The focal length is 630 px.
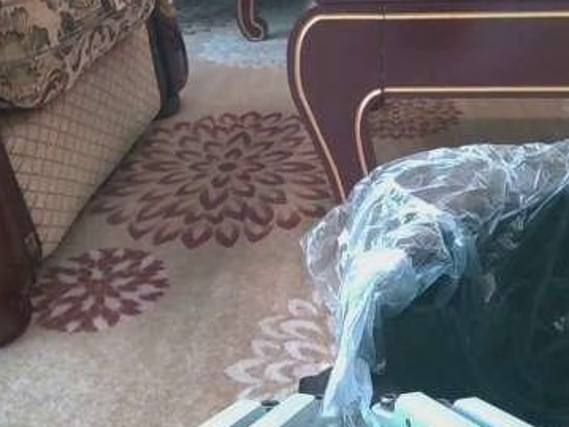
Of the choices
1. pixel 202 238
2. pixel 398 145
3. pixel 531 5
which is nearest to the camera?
pixel 531 5

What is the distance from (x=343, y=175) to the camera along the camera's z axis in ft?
2.790

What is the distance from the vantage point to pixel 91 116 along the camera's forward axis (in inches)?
43.75

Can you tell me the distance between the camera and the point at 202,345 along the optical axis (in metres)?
0.861

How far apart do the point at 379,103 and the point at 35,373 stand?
57.5 centimetres

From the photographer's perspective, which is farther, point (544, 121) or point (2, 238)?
point (544, 121)

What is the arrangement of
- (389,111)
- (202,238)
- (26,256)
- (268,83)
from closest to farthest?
(26,256) < (202,238) < (389,111) < (268,83)

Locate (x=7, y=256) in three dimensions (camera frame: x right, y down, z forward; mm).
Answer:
(-376, 59, 860)

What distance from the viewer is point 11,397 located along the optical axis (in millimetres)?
804

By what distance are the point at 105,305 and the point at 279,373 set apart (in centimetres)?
30.8

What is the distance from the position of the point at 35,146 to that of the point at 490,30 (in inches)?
25.83

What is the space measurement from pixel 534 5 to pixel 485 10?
5.4cm

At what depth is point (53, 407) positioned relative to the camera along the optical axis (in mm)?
785

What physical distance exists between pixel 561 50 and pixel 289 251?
51.1cm

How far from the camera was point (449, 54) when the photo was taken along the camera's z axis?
2.436 feet

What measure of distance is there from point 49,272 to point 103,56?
1.319 feet

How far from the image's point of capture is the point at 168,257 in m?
1.043

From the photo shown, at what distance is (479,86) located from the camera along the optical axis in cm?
75.6

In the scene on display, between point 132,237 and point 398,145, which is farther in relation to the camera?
point 398,145

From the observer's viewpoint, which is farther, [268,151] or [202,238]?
[268,151]

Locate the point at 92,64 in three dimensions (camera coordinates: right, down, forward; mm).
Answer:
(-307, -238, 1025)

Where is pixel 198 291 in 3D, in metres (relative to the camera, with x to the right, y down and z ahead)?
(-0.131, 0.121, 0.965)

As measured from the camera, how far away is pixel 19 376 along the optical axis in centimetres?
83.5
